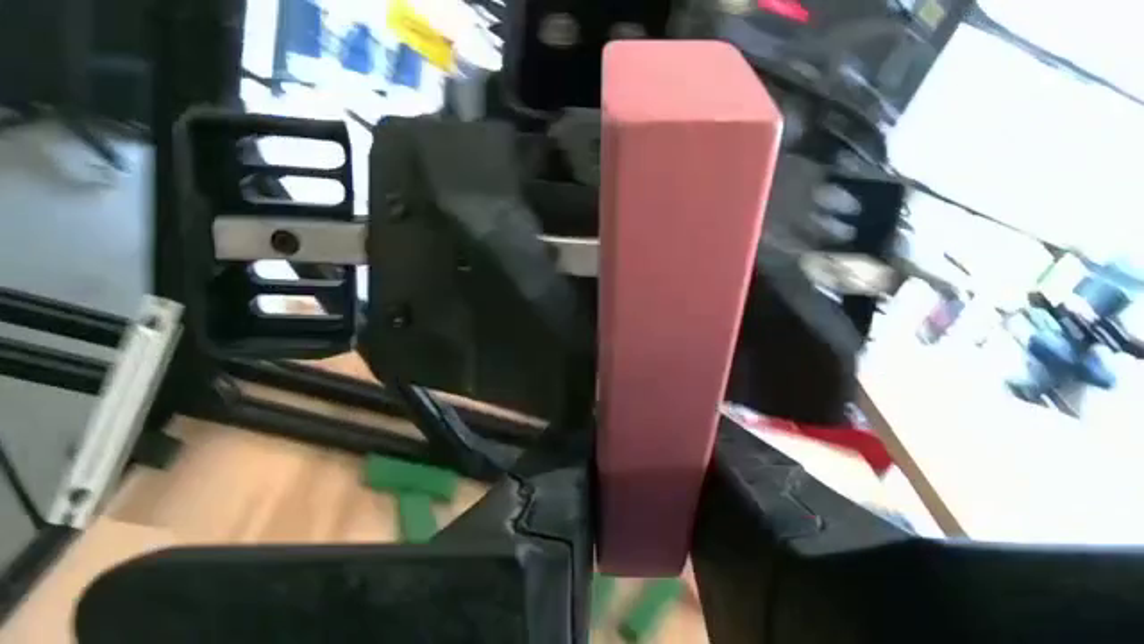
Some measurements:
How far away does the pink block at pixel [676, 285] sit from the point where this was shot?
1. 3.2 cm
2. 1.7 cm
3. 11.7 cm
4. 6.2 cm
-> 4.
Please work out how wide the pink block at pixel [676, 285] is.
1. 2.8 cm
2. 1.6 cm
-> 2.
